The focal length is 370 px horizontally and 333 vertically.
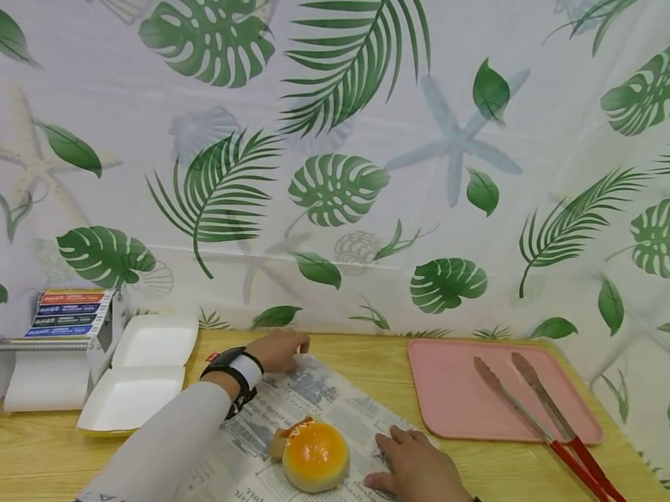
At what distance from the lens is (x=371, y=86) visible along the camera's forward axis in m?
0.47

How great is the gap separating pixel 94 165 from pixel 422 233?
19.69 inches

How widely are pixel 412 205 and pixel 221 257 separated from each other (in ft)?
1.09

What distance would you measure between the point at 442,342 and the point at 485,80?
528 millimetres

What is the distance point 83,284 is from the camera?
2.121 feet

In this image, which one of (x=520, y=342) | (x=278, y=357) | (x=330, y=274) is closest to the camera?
(x=278, y=357)

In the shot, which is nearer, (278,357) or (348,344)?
(278,357)

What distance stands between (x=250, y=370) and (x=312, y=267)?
0.729 feet

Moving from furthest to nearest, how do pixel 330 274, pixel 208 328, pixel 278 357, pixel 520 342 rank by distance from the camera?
pixel 520 342 > pixel 208 328 > pixel 330 274 > pixel 278 357

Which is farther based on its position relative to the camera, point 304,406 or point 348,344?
point 348,344

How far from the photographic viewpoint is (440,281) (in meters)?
0.67

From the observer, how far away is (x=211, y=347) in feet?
2.33

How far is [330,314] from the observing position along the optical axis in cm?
71.3

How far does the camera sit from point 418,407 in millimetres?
621

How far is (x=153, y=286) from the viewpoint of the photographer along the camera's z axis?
2.222ft

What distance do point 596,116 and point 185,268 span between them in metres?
0.68

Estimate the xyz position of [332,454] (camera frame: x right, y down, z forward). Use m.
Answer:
(-0.003, 0.308, 0.504)

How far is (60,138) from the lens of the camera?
508mm

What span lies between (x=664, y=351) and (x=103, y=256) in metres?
0.91

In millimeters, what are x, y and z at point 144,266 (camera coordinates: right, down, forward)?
(-329, 29, 649)

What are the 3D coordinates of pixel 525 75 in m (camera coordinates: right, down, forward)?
(0.244, -0.249, 0.467)

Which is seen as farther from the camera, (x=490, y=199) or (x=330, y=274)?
(x=330, y=274)

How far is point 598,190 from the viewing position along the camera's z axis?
0.59m
